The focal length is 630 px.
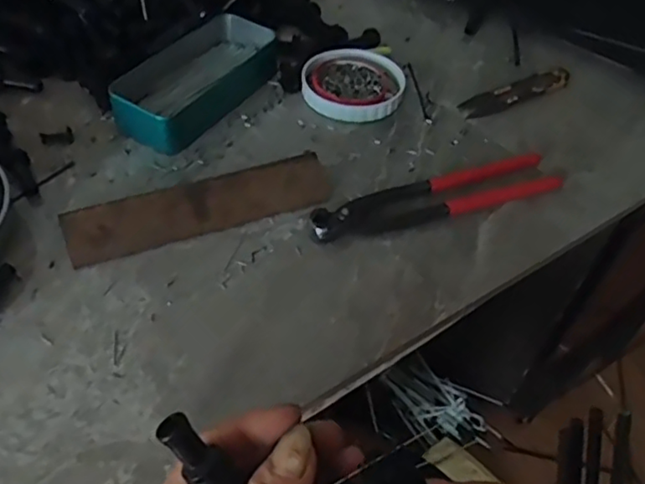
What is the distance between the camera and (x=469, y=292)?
41.9cm

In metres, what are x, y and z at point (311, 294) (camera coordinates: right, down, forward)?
(-0.007, 0.034, 0.413)

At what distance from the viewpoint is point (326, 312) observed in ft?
1.327

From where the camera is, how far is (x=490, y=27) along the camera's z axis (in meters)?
0.666

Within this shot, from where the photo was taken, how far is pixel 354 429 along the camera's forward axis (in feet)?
3.692

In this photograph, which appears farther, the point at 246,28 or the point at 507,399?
the point at 507,399

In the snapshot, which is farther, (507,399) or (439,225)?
(507,399)

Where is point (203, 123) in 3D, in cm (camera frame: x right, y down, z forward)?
(-9.8, -9.7, 51.6)

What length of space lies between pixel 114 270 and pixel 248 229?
94 millimetres

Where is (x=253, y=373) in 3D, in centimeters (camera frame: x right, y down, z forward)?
(-4.0, 7.7, 36.8)

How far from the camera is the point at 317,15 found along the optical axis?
0.640 m

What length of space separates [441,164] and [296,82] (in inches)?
6.05

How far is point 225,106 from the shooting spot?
53.3 centimetres

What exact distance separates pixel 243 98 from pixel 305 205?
142mm

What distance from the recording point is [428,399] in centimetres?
117.2

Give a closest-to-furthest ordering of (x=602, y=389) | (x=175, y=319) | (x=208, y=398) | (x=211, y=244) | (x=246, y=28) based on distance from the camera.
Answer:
1. (x=208, y=398)
2. (x=175, y=319)
3. (x=211, y=244)
4. (x=246, y=28)
5. (x=602, y=389)

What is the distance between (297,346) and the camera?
1.258ft

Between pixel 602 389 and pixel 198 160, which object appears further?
pixel 602 389

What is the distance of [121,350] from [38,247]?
111 millimetres

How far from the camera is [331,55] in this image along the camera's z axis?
22.78 inches

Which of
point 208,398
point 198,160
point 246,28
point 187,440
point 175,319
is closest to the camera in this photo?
point 187,440

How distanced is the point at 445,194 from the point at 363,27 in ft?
0.836

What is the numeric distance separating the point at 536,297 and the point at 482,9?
38.2 centimetres
